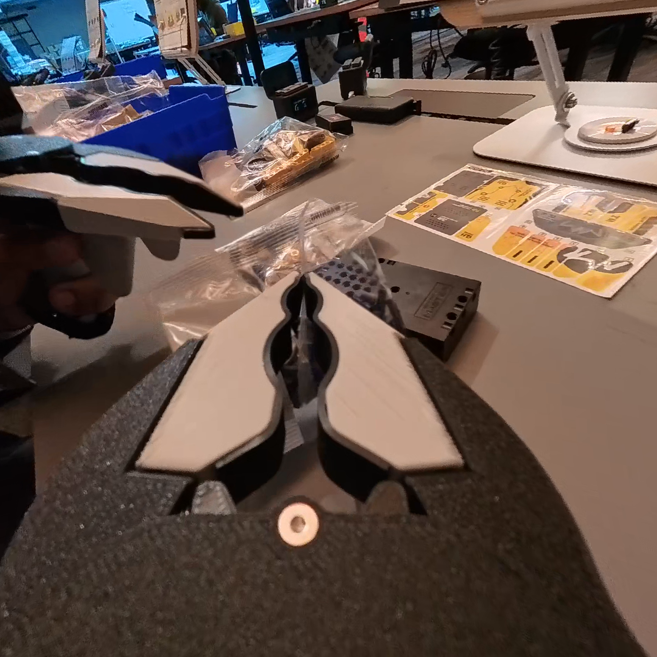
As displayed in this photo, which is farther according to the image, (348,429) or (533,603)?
(348,429)

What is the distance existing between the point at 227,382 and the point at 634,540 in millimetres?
166

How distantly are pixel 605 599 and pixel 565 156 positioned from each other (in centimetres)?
41.0

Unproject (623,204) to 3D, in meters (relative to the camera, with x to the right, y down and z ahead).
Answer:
(0.234, -0.102, 0.284)

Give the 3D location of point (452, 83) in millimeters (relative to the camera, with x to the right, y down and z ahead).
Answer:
(221, -453, 615)

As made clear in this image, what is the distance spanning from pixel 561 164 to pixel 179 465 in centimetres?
41.5

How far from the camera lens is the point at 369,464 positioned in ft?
0.23

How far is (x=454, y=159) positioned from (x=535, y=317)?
0.853 feet

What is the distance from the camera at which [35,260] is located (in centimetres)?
17.8

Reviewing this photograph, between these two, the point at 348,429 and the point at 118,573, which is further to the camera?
the point at 348,429

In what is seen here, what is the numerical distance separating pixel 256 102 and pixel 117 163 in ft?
2.96

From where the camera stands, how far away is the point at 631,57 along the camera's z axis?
1.45 metres

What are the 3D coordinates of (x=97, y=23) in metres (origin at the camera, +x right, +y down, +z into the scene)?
(-1.225, -1.605, 1.620)

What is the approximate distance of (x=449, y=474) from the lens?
0.07 m

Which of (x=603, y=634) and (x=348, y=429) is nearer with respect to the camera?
(x=603, y=634)

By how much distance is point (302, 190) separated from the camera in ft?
1.35

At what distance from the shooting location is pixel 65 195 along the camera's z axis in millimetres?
139

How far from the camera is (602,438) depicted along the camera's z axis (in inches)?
6.63

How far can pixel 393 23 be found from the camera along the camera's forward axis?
1921mm

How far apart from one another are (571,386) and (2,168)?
1.010 ft

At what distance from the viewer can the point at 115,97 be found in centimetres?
52.1
